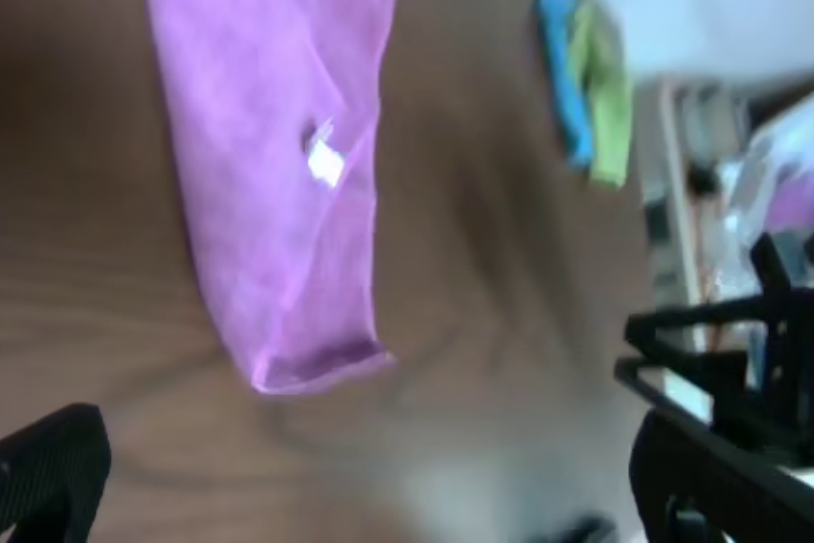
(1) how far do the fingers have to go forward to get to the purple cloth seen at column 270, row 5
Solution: Approximately 26.5 cm.
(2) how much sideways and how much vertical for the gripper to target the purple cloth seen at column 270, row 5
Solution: Left: 5.3 cm; up: 5.6 cm.
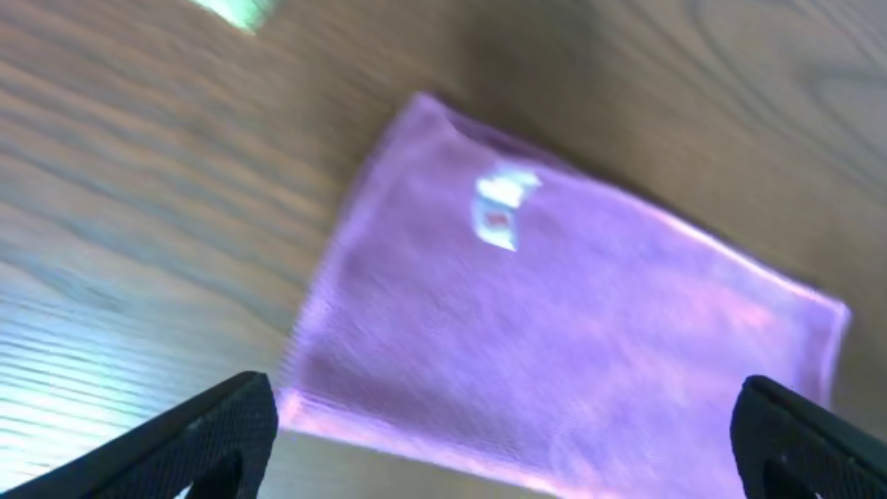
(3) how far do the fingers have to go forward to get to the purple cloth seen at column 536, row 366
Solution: Approximately 11.9 cm.
